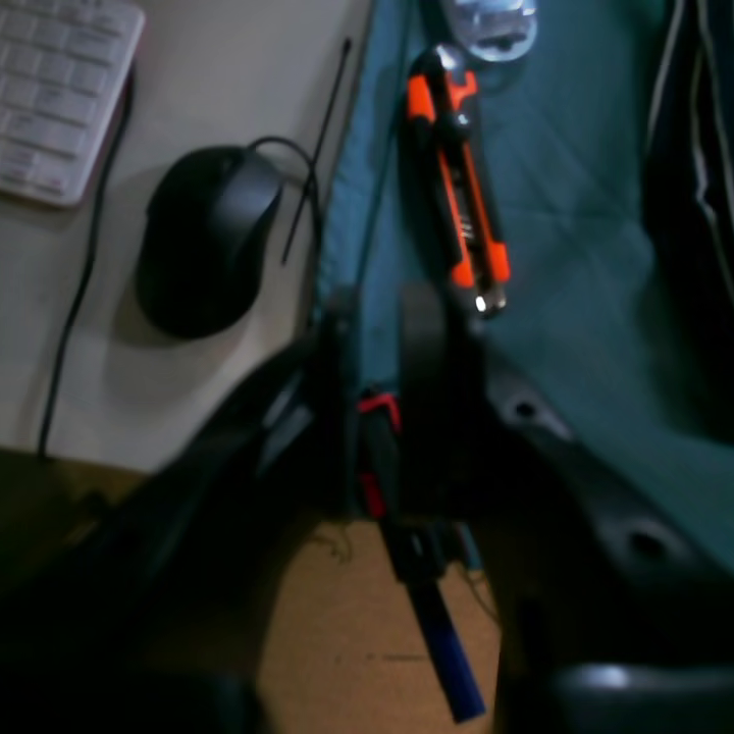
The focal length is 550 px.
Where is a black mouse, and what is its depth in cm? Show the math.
Location: (211, 210)
Opposite edges: (183, 336), (227, 146)
Span in pixels = √((227 - 183)² + (336 - 146)²) = 195 px
Physical span ≈ 10.2 cm
Distance from the camera = focal length · physical span / span in pixels = 550 · 10.2 / 195 = 28.8 cm
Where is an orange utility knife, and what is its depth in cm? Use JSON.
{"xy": [442, 120], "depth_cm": 30.0}
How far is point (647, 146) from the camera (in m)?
0.321
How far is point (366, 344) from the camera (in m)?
0.289
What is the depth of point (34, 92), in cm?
30.2
